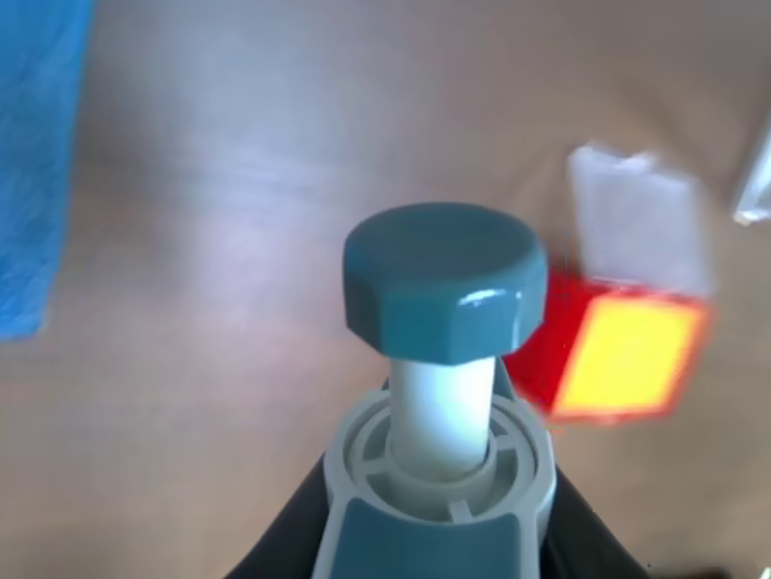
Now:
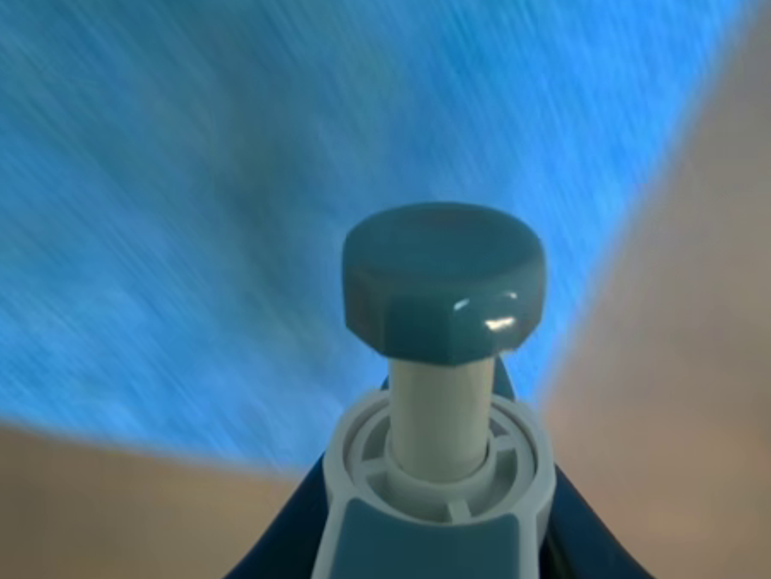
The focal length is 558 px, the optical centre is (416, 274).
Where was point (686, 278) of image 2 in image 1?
[200, 48]
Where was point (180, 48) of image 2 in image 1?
out of view
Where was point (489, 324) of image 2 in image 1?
moved
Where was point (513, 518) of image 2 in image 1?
on the gripper
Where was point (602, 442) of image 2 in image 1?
[167, 248]
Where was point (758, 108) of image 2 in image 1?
out of view
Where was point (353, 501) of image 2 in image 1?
on the gripper
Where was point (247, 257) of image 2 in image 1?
out of view
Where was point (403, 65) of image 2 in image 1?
out of view
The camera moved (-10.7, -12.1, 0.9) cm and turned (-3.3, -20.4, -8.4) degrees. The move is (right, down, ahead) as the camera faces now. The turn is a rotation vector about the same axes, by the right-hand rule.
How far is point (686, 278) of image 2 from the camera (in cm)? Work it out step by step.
Match in image 1: (200, 48)
Lens distortion: small
With the camera's turn undone = (200, 48) rotated by (3.3, 20.4, 8.4) degrees = (441, 10)
Parallax in y = 10 - 278 = -268 px
Pixels from centre = 10 - 274 = -264 px
Depth = (focal length * move down - pixels from centre * move ahead) / parallax = (558 * (-12.1) - (-264) * 0.9) / (-268) = (-6751.8 - (-237.6)) / (-268) = -6514.2 / (-268) = 24.3 cm
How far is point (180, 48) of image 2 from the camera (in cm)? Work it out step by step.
Match in image 1: out of view, so can't triangulate
Depth by eye: about 17.7 cm
